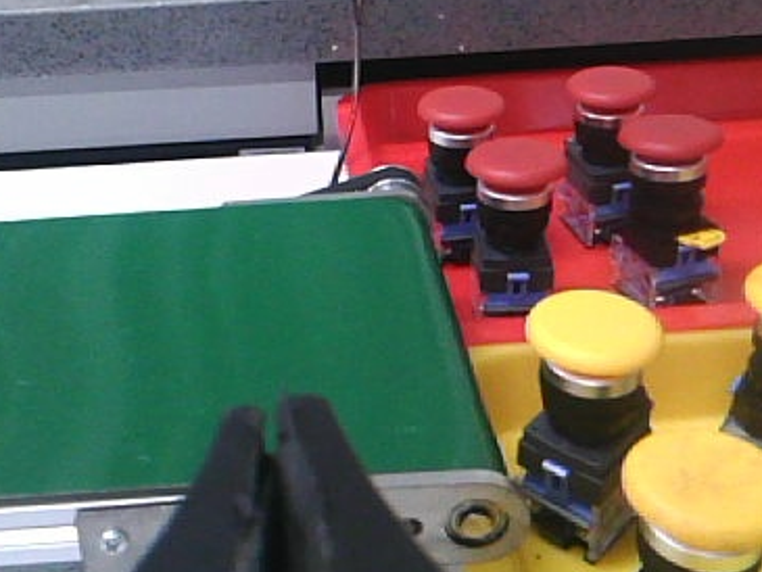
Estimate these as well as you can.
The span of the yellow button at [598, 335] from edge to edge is 3.7 centimetres.
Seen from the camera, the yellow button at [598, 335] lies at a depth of 29.3 centimetres.
